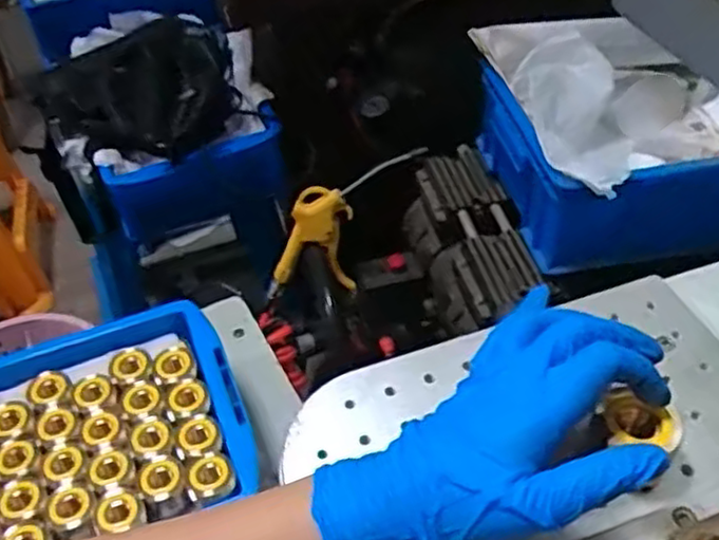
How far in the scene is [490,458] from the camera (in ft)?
1.095

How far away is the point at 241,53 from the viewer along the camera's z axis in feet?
3.577

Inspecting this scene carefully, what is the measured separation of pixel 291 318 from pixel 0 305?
78.3cm

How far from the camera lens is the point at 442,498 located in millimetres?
330

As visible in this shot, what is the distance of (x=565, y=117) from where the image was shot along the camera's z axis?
2.578 feet

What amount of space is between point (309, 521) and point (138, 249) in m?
1.323

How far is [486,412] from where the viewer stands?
35.0 cm

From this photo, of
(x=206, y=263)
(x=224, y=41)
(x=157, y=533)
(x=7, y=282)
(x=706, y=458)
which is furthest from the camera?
(x=206, y=263)

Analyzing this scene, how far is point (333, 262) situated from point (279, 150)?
20.4 cm

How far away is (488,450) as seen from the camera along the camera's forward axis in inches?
13.22

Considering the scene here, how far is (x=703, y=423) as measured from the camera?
0.407 m

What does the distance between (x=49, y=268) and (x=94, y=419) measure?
119.5cm

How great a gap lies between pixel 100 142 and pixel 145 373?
38.7 cm

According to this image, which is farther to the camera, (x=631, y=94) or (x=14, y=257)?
(x=14, y=257)

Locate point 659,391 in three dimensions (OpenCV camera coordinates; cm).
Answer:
(14.6, 5.9, 36.7)

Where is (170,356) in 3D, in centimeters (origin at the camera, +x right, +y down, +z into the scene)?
(-18.1, 8.3, 68.7)

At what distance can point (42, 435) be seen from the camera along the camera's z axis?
2.087 ft

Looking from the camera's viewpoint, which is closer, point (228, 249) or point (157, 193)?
point (157, 193)

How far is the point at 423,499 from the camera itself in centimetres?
33.2

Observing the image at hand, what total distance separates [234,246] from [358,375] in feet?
3.946

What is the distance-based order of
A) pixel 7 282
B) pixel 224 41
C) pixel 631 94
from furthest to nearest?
pixel 7 282
pixel 224 41
pixel 631 94

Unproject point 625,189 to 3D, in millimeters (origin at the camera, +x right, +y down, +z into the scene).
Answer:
(252, -77, 703)

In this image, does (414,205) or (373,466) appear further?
(414,205)
